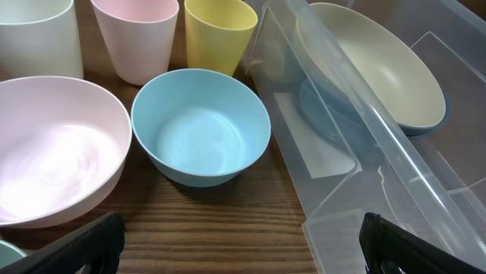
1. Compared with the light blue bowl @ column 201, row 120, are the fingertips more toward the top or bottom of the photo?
Bottom
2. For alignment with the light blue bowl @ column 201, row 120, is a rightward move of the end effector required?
No
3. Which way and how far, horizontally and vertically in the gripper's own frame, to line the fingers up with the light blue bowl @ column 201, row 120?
4.5 cm to the left, 2.9 cm down
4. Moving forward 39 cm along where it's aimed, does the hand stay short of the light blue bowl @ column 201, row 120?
No
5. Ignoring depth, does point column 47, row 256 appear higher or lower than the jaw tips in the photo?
Lower
